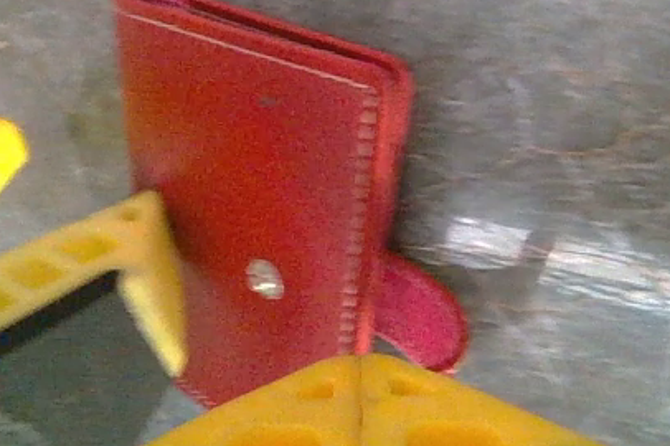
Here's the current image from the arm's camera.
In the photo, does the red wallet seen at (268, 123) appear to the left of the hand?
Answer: yes
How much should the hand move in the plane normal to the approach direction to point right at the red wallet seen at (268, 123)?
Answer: left 0.018 m, then up 0.022 m
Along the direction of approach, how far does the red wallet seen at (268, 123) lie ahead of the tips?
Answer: 0.044 m
